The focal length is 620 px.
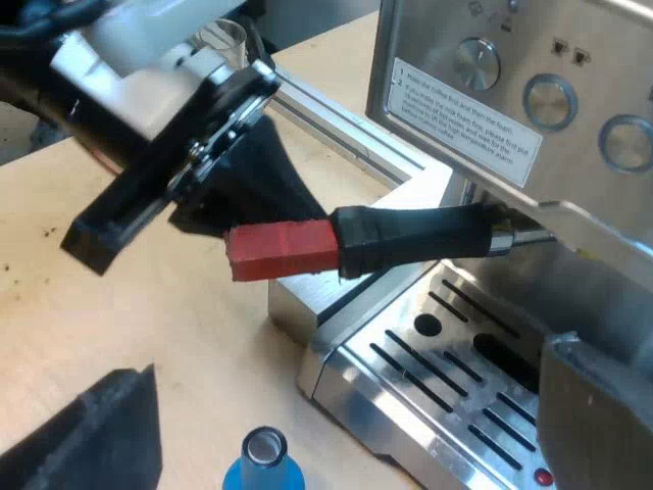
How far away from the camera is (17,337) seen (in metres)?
0.450

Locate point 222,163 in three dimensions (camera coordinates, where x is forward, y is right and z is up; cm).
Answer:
(27.0, -4.9, 4.0)

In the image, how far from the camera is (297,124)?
643 millimetres

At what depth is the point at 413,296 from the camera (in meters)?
0.434

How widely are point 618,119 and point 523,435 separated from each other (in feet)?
0.739

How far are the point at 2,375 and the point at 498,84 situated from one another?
1.242 feet

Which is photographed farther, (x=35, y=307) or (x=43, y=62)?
(x=35, y=307)

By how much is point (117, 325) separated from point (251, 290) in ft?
0.336

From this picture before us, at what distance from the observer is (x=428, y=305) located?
42.9 cm

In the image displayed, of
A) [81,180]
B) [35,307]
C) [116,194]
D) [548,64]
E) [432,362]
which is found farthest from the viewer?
[81,180]

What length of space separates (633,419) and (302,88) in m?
0.601

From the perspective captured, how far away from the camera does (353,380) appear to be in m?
0.388

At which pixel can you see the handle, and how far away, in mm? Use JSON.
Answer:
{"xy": [408, 237], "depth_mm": 312}

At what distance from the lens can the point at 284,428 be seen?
42.1 centimetres

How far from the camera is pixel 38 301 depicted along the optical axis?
18.60 inches

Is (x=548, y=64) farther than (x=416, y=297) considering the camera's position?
No

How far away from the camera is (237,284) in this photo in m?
0.500

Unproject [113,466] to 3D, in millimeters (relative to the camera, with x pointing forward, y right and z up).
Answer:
(88, -31, -29)
